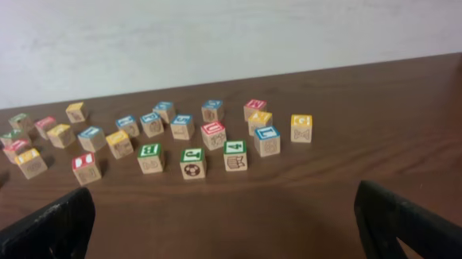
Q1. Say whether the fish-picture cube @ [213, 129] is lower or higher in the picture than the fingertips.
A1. higher

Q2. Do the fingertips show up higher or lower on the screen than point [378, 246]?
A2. higher

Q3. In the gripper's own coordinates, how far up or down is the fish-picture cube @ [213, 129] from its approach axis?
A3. 113 mm down

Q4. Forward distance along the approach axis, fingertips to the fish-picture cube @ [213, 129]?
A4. 279 mm

